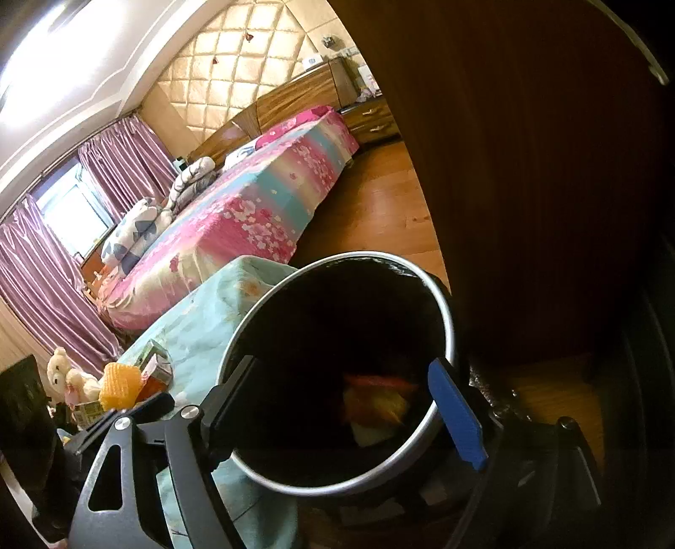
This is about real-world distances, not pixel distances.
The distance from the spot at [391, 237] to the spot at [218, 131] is 226 cm.
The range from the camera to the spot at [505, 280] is 29 cm.
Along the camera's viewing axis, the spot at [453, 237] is 27 cm out.
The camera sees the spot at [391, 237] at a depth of 98 cm.
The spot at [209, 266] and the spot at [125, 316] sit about 94 cm from each other.
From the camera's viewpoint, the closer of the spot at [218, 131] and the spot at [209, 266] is the spot at [209, 266].
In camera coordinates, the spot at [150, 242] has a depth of 133 cm.
